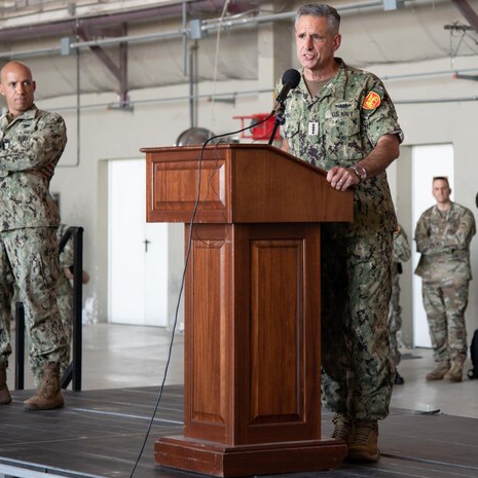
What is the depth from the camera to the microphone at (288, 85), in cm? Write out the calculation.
Edge pixels: (293, 68), (277, 109)
Actual size across the line of sight ~ 14.6 cm
Size in pixels = sqrt((293 - 277)**2 + (109 - 68)**2) = 44 px
Focal length ~ 1650 px
Depth = focal length * actual size / size in pixels = 1650 * 14.6 / 44 = 547.5 cm
